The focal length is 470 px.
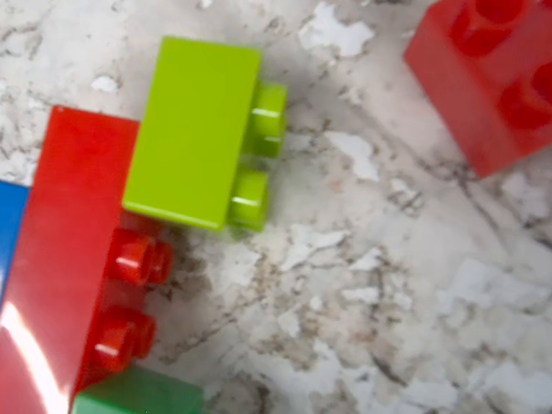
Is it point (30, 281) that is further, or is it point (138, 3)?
point (138, 3)

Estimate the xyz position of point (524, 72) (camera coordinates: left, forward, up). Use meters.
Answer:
(-0.041, 0.096, 0.022)

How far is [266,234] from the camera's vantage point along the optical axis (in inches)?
4.41

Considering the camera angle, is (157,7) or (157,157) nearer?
(157,157)

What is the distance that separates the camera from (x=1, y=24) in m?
0.121

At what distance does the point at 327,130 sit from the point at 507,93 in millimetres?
35

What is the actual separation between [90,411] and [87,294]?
0.063 feet

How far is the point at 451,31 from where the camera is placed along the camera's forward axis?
0.322ft

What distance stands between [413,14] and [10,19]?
106mm

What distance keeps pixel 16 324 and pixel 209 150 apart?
47 millimetres

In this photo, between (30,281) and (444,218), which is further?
(444,218)

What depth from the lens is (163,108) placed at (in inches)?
3.30

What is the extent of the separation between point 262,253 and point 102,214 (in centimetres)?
4.2

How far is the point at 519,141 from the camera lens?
0.096 metres

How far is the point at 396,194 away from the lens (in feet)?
0.372

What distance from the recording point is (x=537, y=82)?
9.6cm

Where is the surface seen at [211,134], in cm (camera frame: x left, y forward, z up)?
(1.2, 8.3, 1.2)

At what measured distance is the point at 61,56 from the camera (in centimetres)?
11.9

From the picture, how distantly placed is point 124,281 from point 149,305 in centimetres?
2.5

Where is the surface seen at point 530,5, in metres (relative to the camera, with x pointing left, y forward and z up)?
(-0.041, 0.094, 0.032)

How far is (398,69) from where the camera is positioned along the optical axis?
0.386ft
